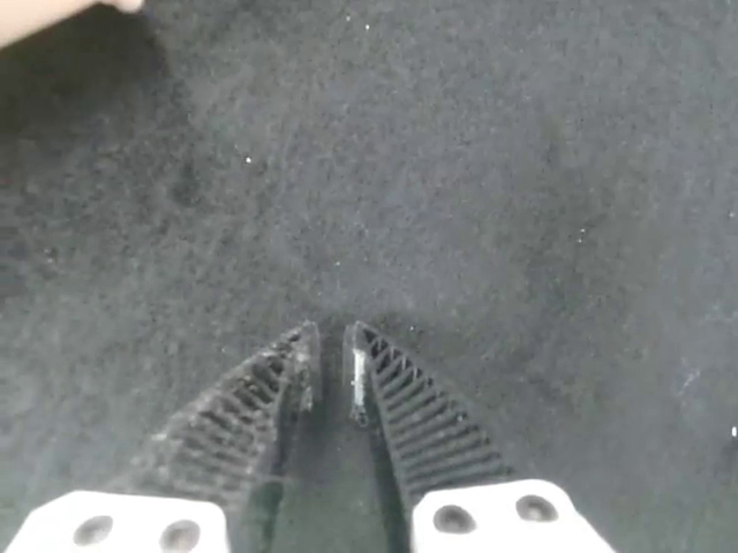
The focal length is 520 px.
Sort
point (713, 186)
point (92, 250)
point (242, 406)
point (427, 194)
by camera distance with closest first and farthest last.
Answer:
point (242, 406) → point (92, 250) → point (427, 194) → point (713, 186)

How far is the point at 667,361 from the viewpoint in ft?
0.543

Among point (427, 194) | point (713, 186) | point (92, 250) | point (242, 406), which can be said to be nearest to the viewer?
point (242, 406)

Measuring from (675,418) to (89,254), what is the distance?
6.92 inches

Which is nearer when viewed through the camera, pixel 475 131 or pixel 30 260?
pixel 30 260

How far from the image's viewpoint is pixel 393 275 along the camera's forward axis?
14.0cm

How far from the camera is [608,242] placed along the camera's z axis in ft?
0.522

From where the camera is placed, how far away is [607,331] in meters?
0.159

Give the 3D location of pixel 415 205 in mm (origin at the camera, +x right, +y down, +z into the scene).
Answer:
(15, -17, 142)

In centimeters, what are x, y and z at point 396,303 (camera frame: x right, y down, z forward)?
(0.9, 1.0, 14.0)

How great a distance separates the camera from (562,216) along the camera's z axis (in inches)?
6.09

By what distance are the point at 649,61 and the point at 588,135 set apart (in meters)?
0.033

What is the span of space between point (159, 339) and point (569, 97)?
0.131 meters

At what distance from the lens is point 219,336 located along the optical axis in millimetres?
128

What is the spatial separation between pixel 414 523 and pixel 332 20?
118 mm

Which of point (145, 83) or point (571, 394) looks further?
point (571, 394)

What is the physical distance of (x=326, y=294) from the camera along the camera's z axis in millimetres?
135

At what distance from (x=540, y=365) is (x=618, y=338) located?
2.8cm

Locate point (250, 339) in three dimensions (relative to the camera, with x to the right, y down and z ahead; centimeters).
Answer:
(-2.8, 1.8, 12.9)

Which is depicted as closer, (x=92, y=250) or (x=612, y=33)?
(x=92, y=250)

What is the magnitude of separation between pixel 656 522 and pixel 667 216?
0.097 m

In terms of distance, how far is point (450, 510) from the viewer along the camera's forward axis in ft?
0.252

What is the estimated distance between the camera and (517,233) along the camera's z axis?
15.0 centimetres
